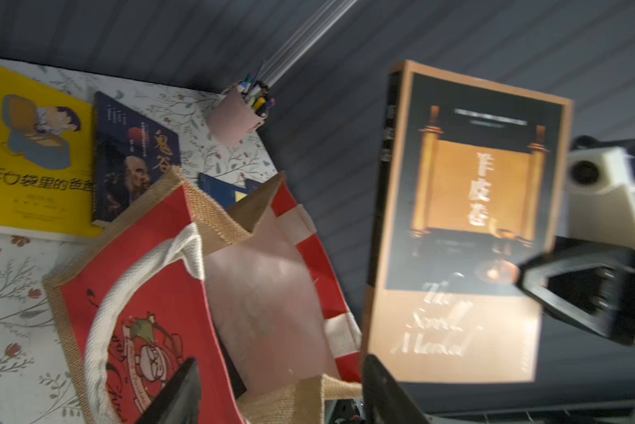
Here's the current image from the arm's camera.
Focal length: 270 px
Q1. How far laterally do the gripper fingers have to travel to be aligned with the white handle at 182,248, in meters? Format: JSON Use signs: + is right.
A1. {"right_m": -0.07}

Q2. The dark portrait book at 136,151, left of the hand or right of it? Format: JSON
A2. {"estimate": "left"}

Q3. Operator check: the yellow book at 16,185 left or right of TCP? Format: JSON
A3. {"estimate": "left"}

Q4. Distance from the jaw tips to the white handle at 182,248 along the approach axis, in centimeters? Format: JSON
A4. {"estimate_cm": 10}

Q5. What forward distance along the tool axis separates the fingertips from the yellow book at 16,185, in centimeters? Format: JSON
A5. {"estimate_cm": 23}

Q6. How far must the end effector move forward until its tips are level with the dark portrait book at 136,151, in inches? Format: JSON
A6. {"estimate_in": 15}

